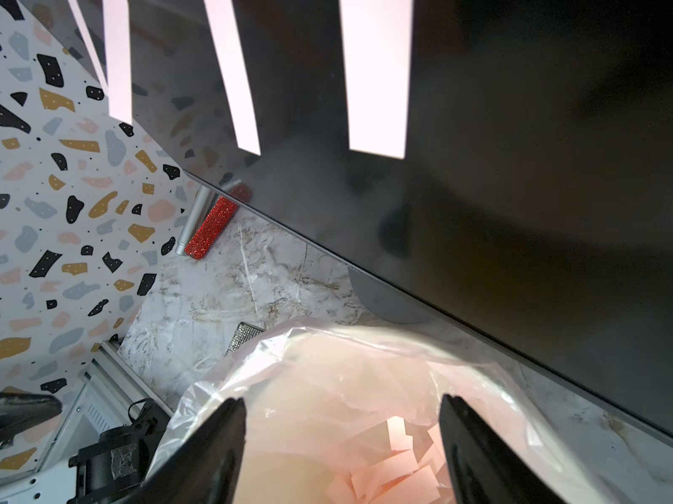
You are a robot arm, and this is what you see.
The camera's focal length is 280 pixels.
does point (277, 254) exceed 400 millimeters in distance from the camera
yep
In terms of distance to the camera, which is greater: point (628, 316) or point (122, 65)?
point (122, 65)
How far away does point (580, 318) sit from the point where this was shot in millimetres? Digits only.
132
